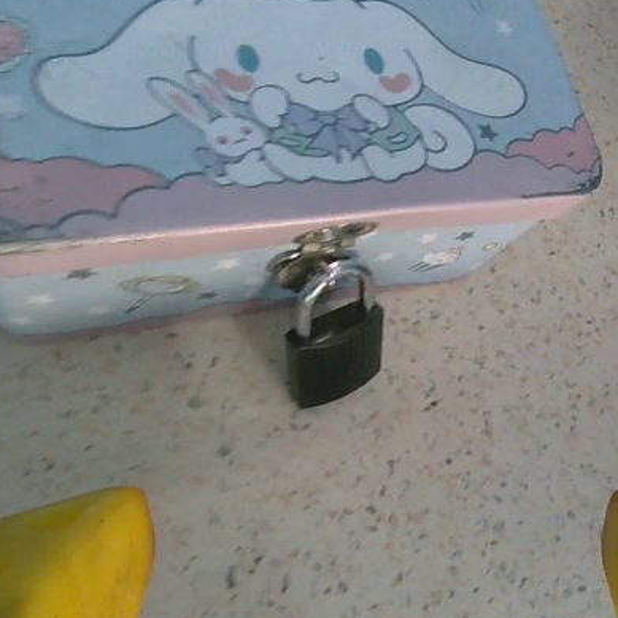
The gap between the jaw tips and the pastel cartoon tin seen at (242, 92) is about 106 mm.
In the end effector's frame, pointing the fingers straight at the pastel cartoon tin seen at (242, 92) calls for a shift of 33 mm to the left and 49 mm up.
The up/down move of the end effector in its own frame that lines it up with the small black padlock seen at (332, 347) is 25 mm down.
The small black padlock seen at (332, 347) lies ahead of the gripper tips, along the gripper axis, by 91 mm.
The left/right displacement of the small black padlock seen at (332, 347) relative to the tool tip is 13 mm to the left.
